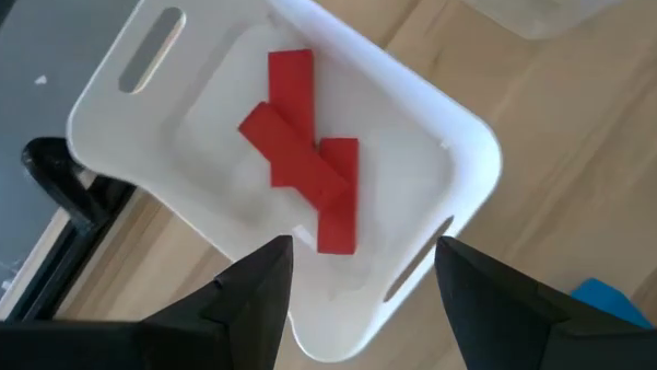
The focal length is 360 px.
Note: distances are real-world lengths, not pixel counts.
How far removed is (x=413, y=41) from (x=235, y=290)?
0.223 m

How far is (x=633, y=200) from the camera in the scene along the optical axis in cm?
21.7

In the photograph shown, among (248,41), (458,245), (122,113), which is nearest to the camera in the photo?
(458,245)

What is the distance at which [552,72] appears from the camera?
22.6 centimetres

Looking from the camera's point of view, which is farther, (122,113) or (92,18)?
(92,18)

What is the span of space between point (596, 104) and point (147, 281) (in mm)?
344

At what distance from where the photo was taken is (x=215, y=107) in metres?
0.263

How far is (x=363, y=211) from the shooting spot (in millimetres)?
246

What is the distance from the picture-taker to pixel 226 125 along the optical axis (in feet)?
0.860

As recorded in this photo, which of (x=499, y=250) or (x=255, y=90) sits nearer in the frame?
(x=499, y=250)

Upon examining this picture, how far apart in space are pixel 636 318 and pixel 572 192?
7.9cm

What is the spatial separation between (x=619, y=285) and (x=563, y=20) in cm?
17.4

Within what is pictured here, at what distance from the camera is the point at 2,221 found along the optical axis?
30.4cm

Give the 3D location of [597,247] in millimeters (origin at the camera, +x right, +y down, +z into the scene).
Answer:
(174, 41, 221)

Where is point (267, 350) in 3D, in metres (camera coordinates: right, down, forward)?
(-0.014, 0.037, 0.078)

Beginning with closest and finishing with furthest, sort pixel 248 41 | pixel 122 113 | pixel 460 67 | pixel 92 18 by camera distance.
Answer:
pixel 122 113, pixel 460 67, pixel 248 41, pixel 92 18

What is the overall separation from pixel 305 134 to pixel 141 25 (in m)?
0.108

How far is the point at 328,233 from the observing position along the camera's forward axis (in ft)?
0.773

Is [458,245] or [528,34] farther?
[528,34]

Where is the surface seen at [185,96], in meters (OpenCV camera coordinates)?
(-0.103, -0.063, 0.258)

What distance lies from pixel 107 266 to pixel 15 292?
6.9 centimetres

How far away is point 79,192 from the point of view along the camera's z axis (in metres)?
0.261

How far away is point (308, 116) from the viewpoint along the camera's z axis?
9.27 inches
